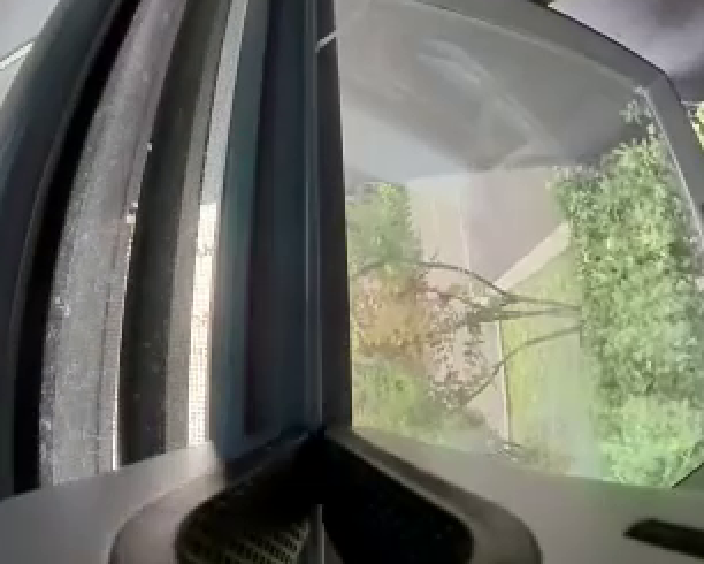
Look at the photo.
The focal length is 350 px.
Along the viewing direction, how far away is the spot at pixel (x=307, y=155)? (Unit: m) 0.130m
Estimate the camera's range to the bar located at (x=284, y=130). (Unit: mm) 130mm
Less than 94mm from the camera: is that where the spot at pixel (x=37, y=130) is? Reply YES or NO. NO
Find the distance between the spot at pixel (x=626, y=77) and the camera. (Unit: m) 0.481m
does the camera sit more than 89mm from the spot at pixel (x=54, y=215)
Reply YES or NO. YES
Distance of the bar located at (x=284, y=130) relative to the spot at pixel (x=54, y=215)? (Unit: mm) 117mm
